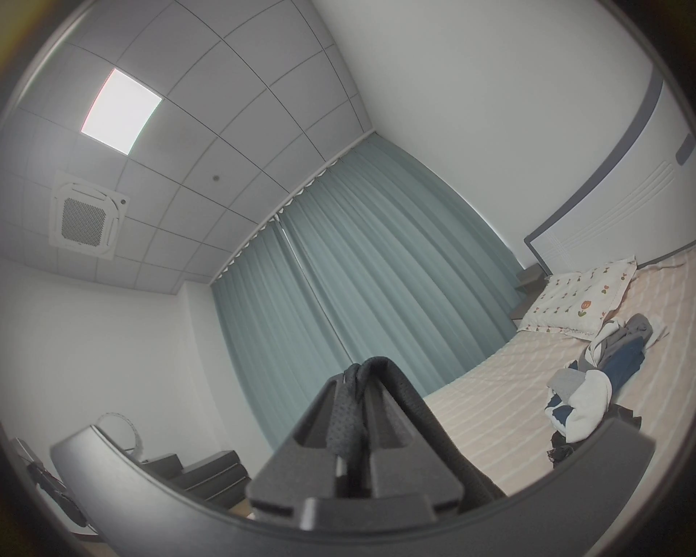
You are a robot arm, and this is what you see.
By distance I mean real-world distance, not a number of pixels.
How far is pixel (342, 119) located from pixel (224, 242)? Roughly is fine. It's about 2.1 m.
What's the depth of pixel (321, 370) in this frame? Roughly is fine. Close to 1.8 m.
What's the straight distance from pixel (510, 294) over to pixel (352, 154)? Roughly is fine. Straight line: 2.3 m.
camera to pixel (224, 242) distance pls
Roughly is fine. The camera is 2.3 m from pixel (224, 242).
Would you say pixel (202, 362) sits under 1 m away from the camera? True or false? False
